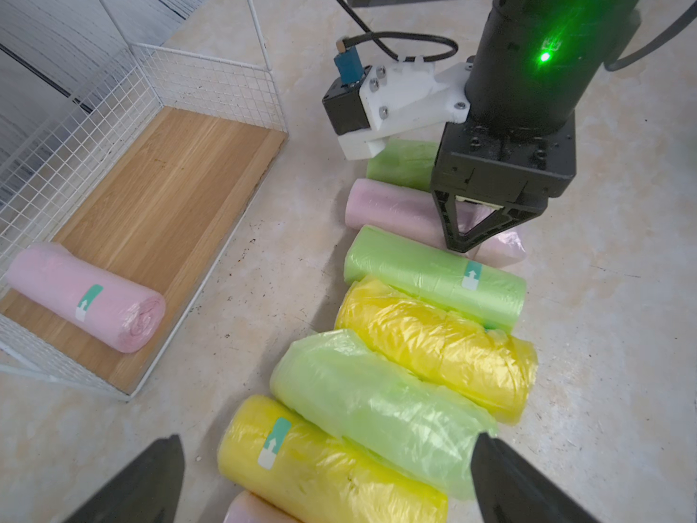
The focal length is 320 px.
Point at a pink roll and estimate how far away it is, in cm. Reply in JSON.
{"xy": [105, 304], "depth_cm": 24.3}
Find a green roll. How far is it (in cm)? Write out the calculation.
Position in the image: (453, 282)
Endpoints: (427, 302), (444, 251)
Size in pixels = sqrt((444 - 427)**2 + (302 - 251)**2) = 54 px
Real size ~ 4.0 cm
Depth = focal length * real size / size in pixels = 320 * 4.0 / 54 = 23.7 cm
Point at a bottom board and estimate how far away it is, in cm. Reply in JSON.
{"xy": [150, 227], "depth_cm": 33.1}
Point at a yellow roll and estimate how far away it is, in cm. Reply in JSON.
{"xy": [484, 363], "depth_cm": 19.7}
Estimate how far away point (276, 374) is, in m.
0.211
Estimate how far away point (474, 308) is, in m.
0.217
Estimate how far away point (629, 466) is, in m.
0.204
